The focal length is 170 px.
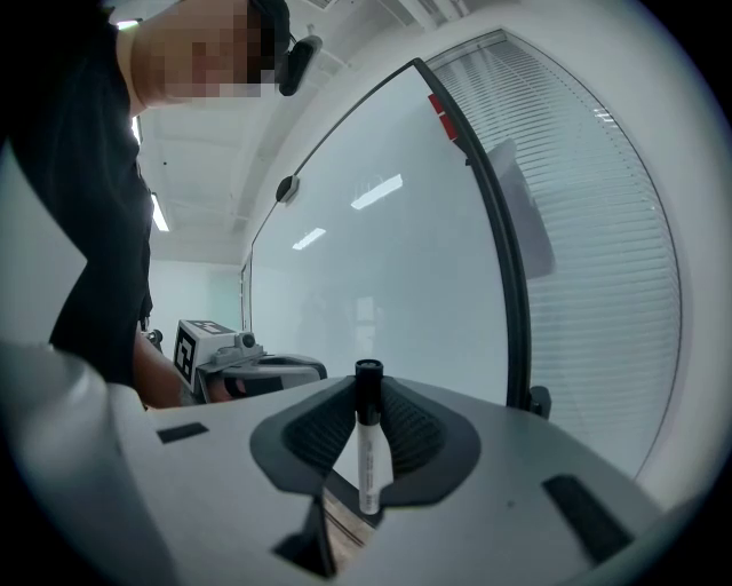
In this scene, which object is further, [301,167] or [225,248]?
[225,248]

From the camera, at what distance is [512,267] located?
12.7 cm

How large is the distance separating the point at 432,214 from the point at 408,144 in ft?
0.424

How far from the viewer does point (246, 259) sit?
3221 mm

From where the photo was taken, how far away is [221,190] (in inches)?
90.22

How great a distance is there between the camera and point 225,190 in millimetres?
2333

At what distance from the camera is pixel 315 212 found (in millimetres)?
391

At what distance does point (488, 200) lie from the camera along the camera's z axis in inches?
5.51

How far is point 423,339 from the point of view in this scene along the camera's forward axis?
0.197 metres

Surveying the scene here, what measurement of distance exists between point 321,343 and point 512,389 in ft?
1.101

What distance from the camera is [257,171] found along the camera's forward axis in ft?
7.156

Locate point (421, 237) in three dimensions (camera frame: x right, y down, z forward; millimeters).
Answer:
(65, -66, 201)

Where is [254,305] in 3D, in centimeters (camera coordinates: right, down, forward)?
(-65.6, 7.7, 88.9)

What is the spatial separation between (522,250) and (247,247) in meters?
4.112

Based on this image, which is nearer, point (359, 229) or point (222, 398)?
point (222, 398)

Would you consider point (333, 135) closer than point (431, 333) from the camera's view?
No

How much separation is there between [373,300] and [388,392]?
0.167 m

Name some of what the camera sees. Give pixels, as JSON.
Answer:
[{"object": "whiteboard marker", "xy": [370, 448]}]
